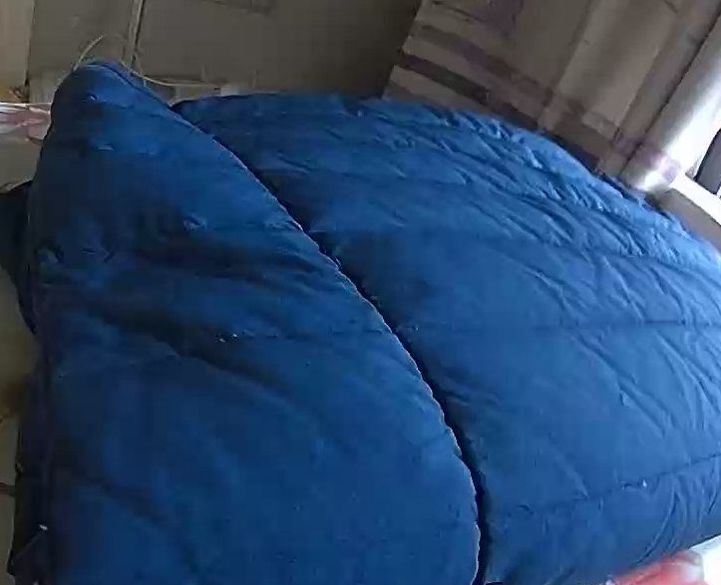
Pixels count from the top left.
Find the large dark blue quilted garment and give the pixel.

315,387

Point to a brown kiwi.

The camera can't see the brown kiwi from here.

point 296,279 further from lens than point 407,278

No.

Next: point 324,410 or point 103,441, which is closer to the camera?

Point 103,441.

